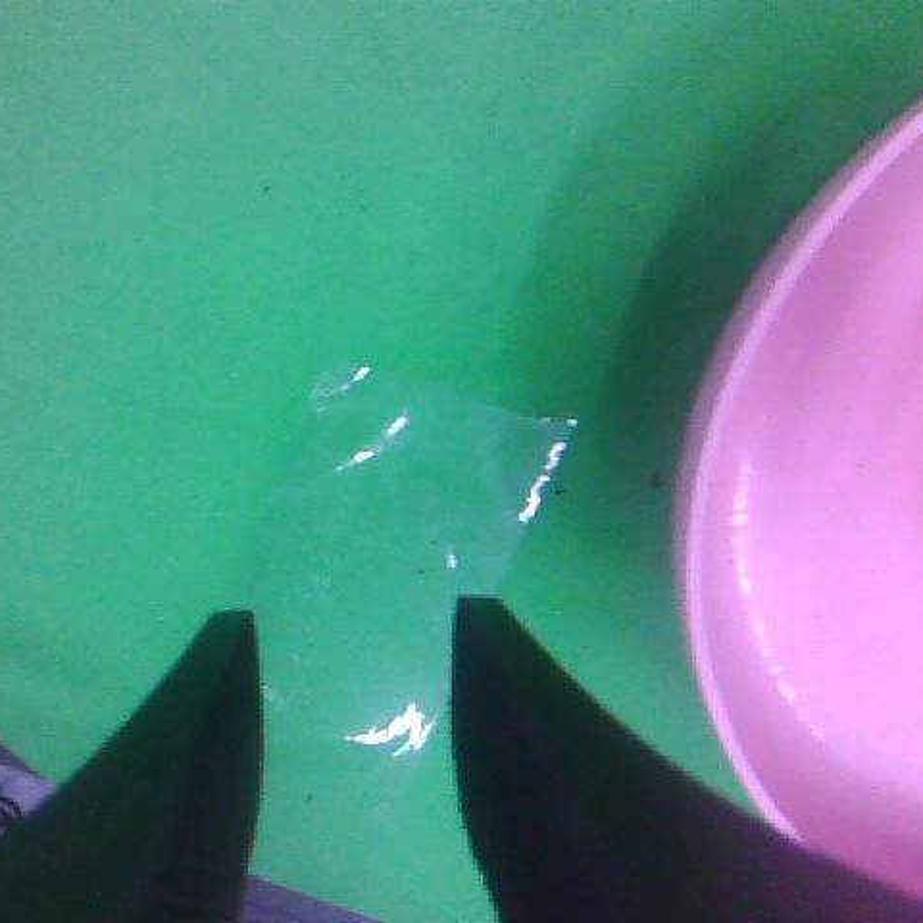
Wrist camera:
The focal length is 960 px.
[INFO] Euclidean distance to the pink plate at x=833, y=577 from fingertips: 15.5 cm
